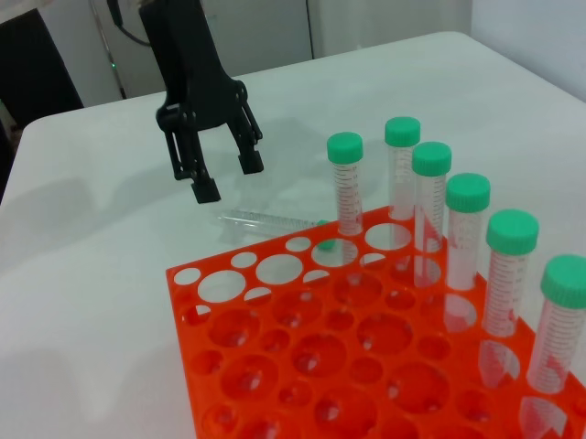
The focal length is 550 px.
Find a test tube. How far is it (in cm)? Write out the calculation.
Position in the image: (401, 130)
Endpoints: (402, 117), (402, 219)
Apparent size = 219 - 117 = 102 px
Real size ≈ 6.7 cm
Depth = focal length * real size / apparent size = 550 * 6.7 / 102 = 36.1 cm
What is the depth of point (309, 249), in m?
0.354
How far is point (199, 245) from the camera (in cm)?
47.0
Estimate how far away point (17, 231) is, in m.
0.511
